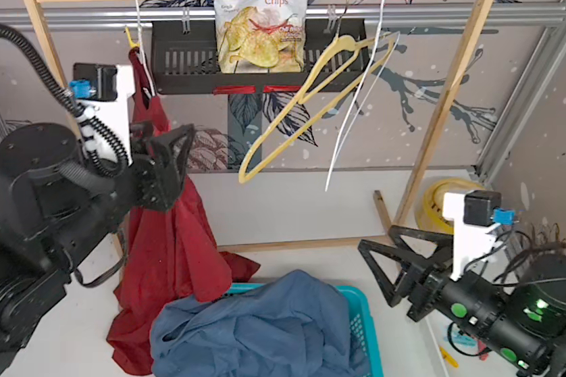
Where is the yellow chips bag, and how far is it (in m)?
(254, 33), 0.870 m
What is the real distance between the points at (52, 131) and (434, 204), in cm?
97.0
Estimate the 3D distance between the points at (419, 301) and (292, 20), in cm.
56.8
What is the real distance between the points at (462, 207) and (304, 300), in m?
0.431
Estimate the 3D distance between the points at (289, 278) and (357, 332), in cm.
15.4
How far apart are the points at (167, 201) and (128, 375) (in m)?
0.546
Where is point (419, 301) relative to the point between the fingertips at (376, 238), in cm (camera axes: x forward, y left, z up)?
-7.9, -2.1, -6.3
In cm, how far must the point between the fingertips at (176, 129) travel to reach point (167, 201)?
11.1
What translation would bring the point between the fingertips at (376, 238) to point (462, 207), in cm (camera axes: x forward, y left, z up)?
-9.9, -5.8, 3.6
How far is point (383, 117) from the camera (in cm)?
119.4
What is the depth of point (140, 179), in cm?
46.9
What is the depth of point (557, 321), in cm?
42.6
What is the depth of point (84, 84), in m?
0.418
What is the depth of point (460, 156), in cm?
124.0
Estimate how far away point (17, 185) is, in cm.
34.1
